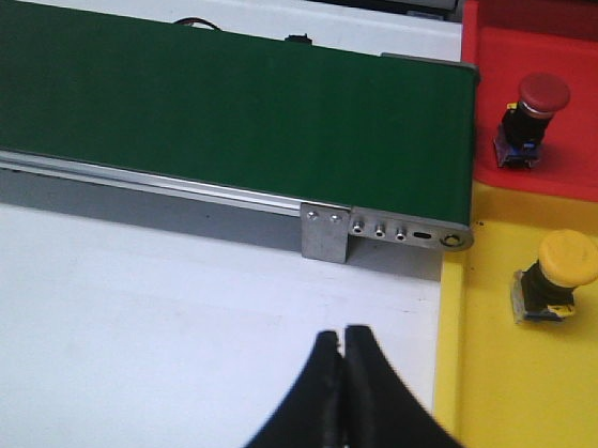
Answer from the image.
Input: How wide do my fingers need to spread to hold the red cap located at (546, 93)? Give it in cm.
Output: 3.6cm wide.
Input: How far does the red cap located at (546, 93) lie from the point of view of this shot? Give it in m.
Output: Somewhere near 0.391m.
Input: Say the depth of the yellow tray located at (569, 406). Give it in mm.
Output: Estimated at 344mm.
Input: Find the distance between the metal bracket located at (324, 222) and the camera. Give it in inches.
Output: 13.9in or so.
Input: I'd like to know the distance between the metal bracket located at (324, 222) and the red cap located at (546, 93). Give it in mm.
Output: My estimate is 192mm.
